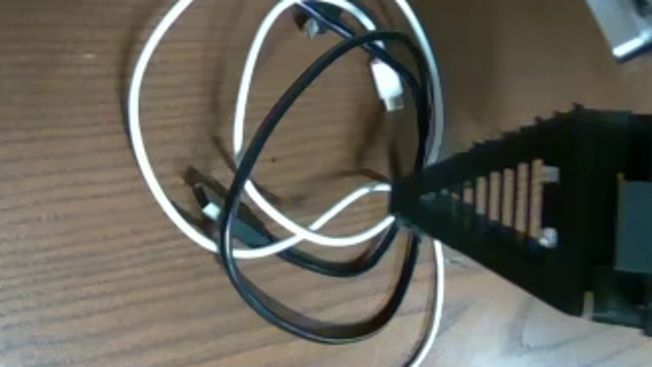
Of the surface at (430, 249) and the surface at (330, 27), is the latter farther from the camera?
no
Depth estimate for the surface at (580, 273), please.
205 mm
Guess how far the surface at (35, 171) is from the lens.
188 mm
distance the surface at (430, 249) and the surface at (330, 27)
121 mm
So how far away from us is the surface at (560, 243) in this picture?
210 mm
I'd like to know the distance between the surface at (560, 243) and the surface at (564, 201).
13 mm
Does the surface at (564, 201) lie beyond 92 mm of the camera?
yes
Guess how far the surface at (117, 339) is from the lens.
210 mm
